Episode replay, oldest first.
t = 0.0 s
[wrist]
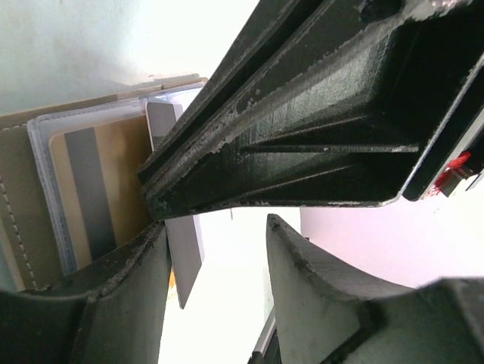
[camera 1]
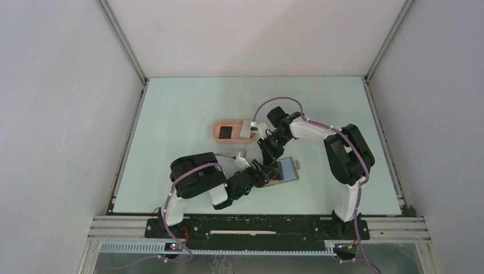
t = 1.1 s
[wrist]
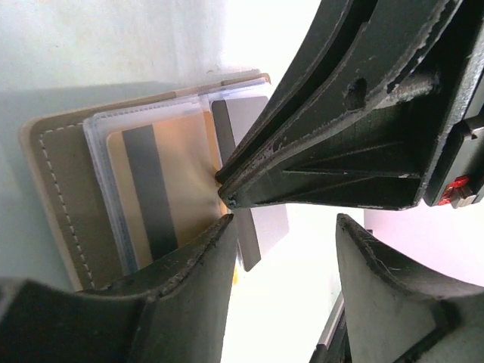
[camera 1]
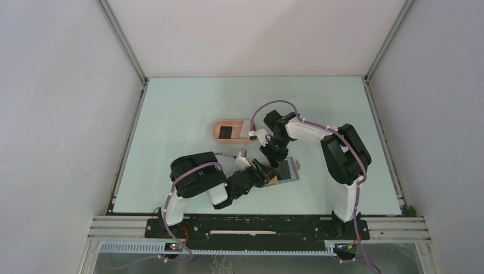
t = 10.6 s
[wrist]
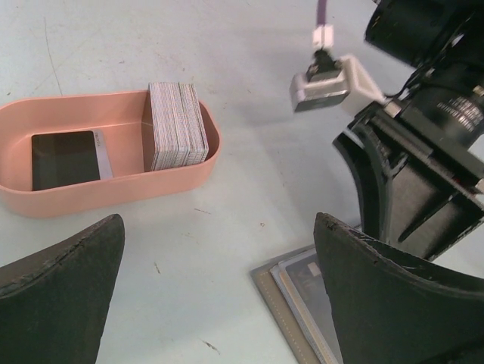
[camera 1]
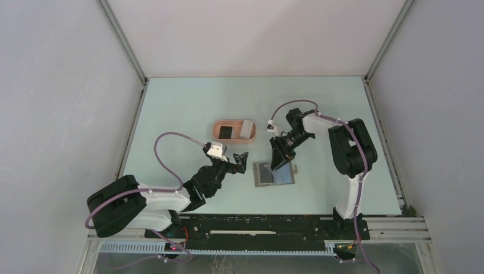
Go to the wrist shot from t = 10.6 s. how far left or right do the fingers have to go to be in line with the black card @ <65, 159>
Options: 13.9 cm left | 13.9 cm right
13.9 cm left
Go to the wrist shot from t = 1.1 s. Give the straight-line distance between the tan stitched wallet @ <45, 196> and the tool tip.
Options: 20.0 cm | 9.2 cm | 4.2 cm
9.2 cm
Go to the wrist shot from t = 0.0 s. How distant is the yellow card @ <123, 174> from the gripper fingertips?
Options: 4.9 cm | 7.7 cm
4.9 cm
